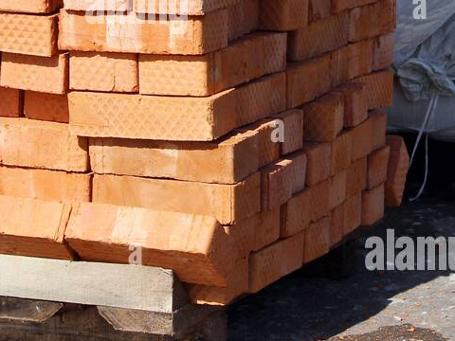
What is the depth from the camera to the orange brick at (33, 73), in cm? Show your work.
Edge pixels: (0, 73), (67, 74)
Physical size across the view: about 21.7 cm
Size in the image = sqrt((67 - 0)^2 + (74 - 73)^2) = 67 px
Focal length: about 1690 px
Distance = focal length * physical size / size in the image = 1690 * 21.7 / 67 = 547.4 cm
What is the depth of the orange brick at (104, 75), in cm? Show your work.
Edge pixels: (69, 72), (139, 73)
Physical size across the view: about 22.0 cm
Size in the image = sqrt((139 - 69)^2 + (73 - 72)^2) = 70 px
Distance = focal length * physical size / size in the image = 1690 * 22.0 / 70 = 531.1 cm
